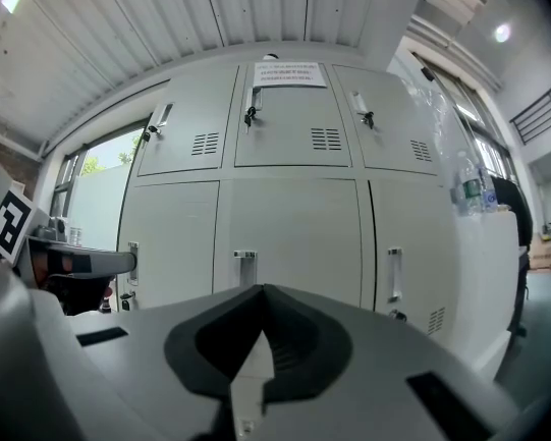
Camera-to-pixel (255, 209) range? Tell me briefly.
The camera depth at pixel (255, 209) is 30.1 cm.
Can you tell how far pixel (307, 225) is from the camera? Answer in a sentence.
From the viewpoint of this photo, pixel (307, 225) is 29.4 cm away.
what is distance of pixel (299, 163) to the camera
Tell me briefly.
The camera is separated from pixel (299, 163) by 31.5 cm.
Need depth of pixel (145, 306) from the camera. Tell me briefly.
Pixel (145, 306) has a depth from the camera of 27.1 cm.
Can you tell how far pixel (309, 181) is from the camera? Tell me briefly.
Pixel (309, 181) has a depth from the camera of 30.8 cm.
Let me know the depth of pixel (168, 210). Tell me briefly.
Along the camera's viewing axis, pixel (168, 210) is 30.5 cm out.
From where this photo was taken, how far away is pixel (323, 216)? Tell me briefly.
Pixel (323, 216) is at a depth of 29.7 cm.
